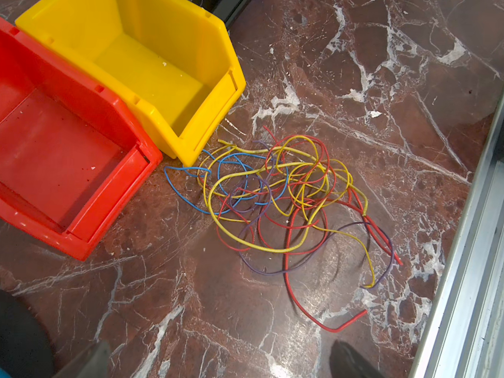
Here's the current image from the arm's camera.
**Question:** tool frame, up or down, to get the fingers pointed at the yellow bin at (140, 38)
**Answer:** Up

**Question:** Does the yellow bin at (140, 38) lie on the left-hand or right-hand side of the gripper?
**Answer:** Left

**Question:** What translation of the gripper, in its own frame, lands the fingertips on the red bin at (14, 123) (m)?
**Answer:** 0.220 metres left; 0.045 metres up; 0.222 metres forward

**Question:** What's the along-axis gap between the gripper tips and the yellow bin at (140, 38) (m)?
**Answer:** Around 0.307 metres

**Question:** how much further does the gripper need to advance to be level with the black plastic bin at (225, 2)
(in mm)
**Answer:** Around 311 millimetres

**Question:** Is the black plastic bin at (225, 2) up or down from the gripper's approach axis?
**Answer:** Up

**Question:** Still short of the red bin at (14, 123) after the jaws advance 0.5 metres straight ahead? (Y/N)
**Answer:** N

